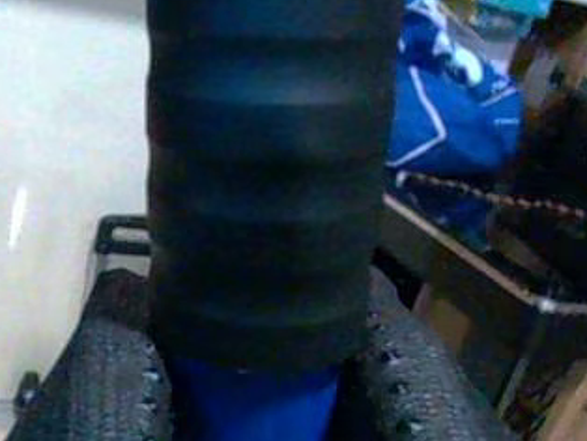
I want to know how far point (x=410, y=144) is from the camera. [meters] approx. 1.045 m
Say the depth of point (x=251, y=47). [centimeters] approx. 6.3 cm
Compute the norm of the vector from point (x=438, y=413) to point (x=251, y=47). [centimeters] approx. 3.6 cm
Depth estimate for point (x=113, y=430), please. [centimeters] approx. 6.0 cm
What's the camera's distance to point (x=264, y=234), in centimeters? approx. 6.6 cm
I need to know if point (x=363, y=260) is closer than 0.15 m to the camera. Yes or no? yes
